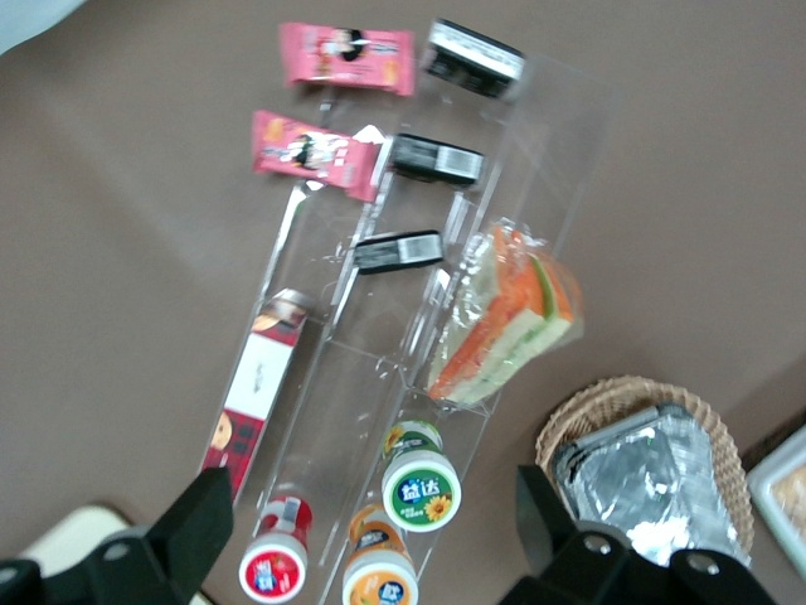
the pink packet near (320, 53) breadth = 4.9 cm
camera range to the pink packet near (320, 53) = 44.5 cm
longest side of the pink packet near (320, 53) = 12.5 cm
